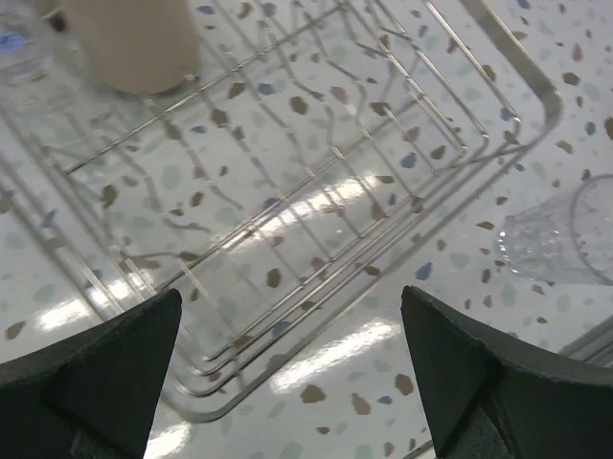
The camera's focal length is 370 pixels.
If the camera pans right, does the beige tumbler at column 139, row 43 leave the frame later or earlier than whatever is at the centre right now? Format: JSON
=> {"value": "earlier"}
With the camera held level facing south, which way from centre lies the beige tumbler, west or east? Format: JSON
=> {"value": "east"}
